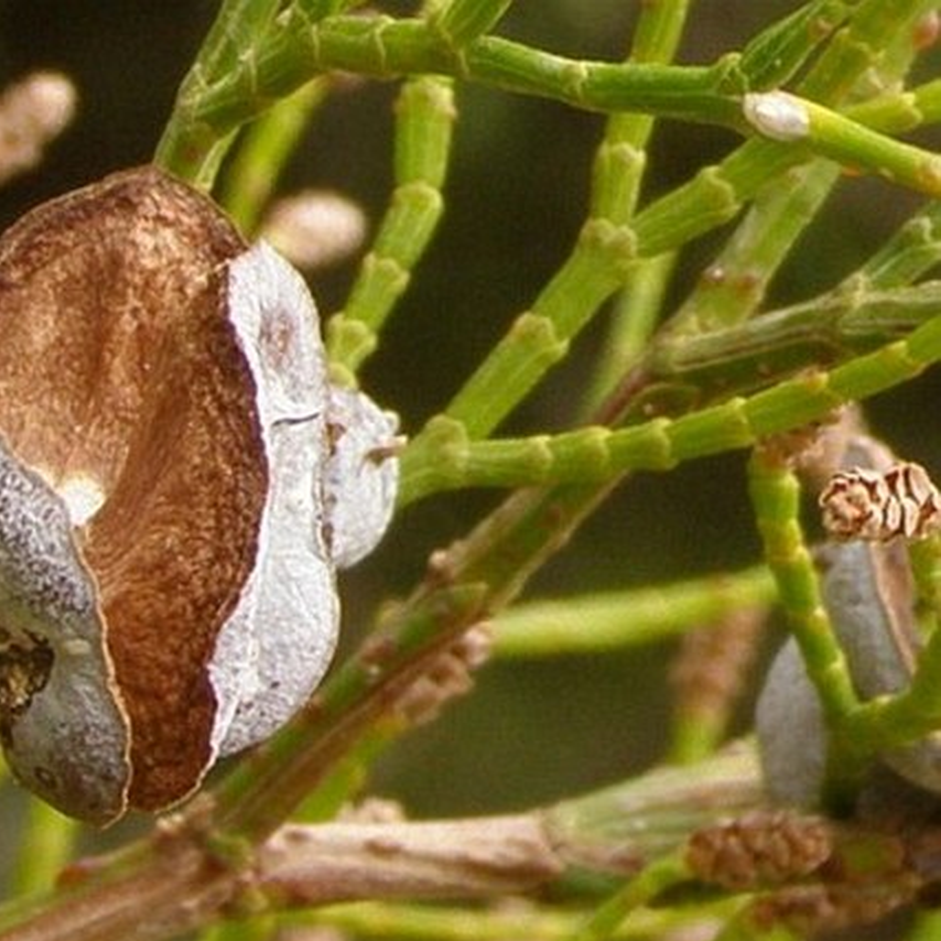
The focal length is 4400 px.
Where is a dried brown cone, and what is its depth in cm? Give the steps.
Position in the image: (122, 426)
Endpoints: (82, 192), (192, 787)
Size in the image = sqrt((192 - 82)^2 + (787 - 192)^2) = 605 px
True size: about 1.4 cm
Distance from the camera = focal length * true size / size in the image = 4400 * 1.4 / 605 = 10.2 cm
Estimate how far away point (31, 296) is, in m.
0.104
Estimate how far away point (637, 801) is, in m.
0.130
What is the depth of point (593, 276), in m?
0.120
